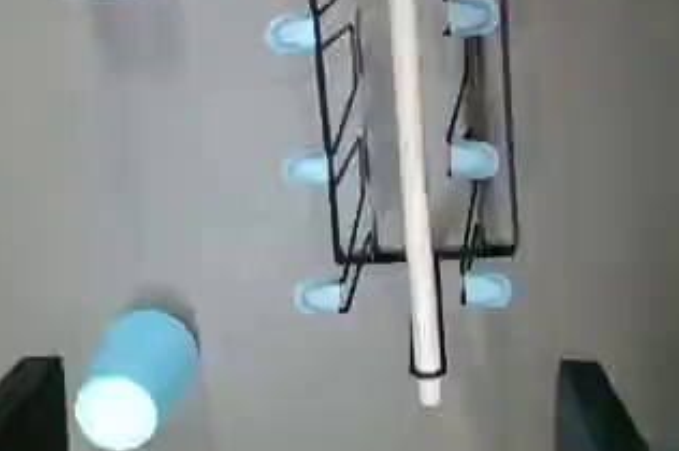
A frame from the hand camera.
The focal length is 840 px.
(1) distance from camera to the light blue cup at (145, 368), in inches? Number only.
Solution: 22.2
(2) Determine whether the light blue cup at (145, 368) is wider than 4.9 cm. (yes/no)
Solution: yes
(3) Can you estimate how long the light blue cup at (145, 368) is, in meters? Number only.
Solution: 0.099
